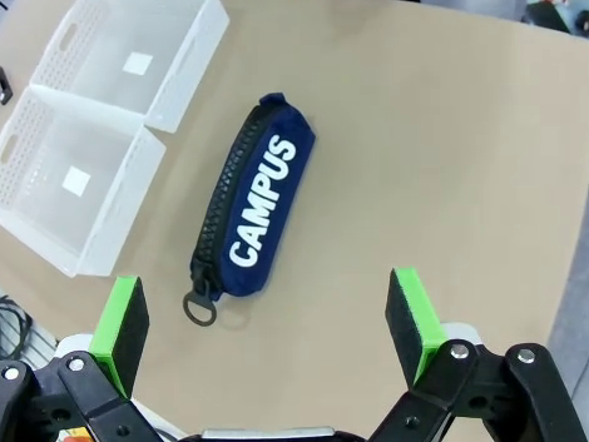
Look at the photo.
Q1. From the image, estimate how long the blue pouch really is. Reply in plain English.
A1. I'd put the blue pouch at 24.9 cm.

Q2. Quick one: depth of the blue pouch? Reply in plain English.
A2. Roughly 50.6 cm.

